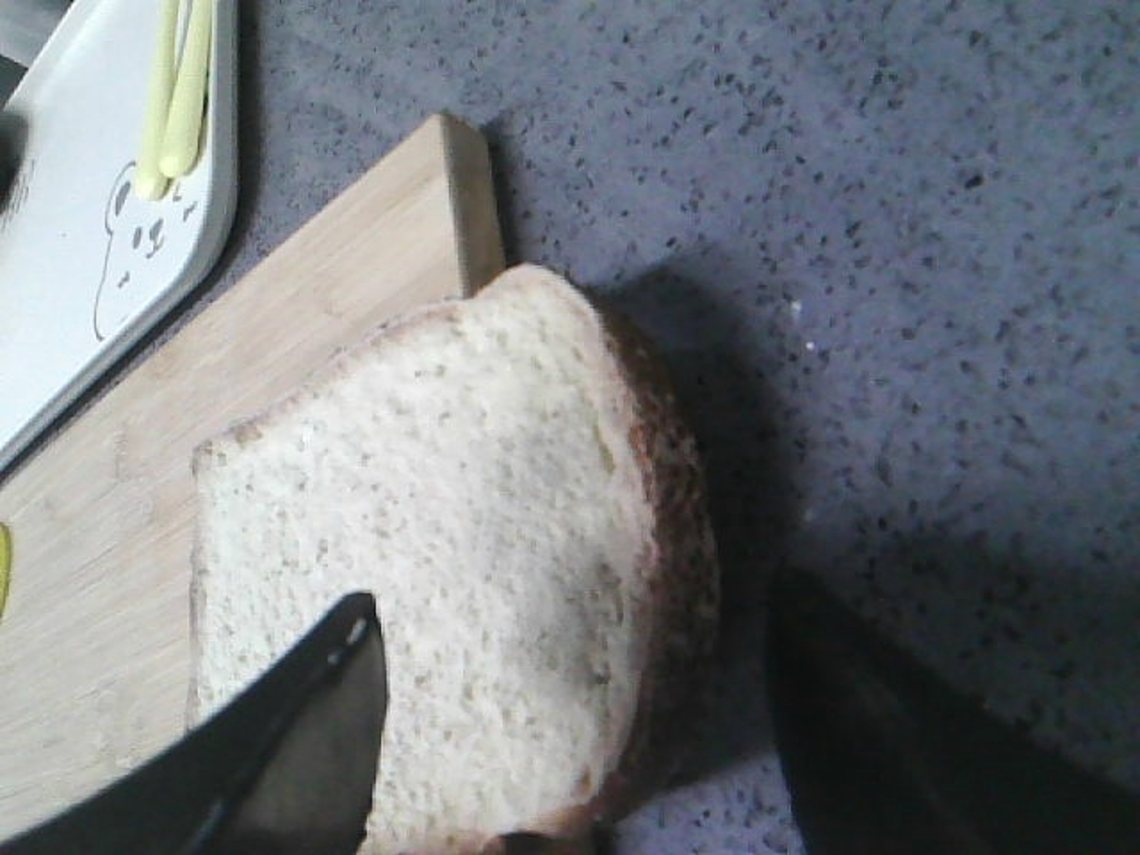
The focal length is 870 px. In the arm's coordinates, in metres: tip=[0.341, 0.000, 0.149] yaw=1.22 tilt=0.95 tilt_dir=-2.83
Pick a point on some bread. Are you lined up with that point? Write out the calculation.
Bread: at (485, 467)
Going straight down, the gripper lands at: (650, 651)
Error right in the image ≈ -0.034 m
Error up in the image ≈ 0.034 m
Image right, in the arm's axes = (cos(yaw), sin(yaw)) = (cos(1.22), sin(1.22)) = (0.344, 0.939)
Image up, in the arm's axes = (-sin(yaw), cos(yaw)) = (-0.939, 0.344)
Move = error right × image right + error up × image up = -0.034 × (0.344, 0.939) + 0.034 × (-0.939, 0.344) = (-0.044, -0.020) m
New position = tip + move = (0.341, 0.000) + (-0.044, -0.020) = (0.297, -0.020) m
Length of the move = √((-0.044)² + (-0.020)²) = 0.048 m
Lined up (within 0.02 m)? 0.048 ≥ 0.02, so no
